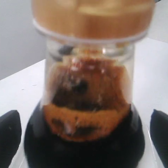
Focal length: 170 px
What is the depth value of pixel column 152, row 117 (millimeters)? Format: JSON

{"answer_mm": 117}

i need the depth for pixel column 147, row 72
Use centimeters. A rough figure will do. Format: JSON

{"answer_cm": 41}

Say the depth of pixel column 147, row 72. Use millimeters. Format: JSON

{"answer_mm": 414}

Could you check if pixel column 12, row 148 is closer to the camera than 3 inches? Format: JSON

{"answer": false}

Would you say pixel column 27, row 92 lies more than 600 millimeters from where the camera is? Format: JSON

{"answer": false}

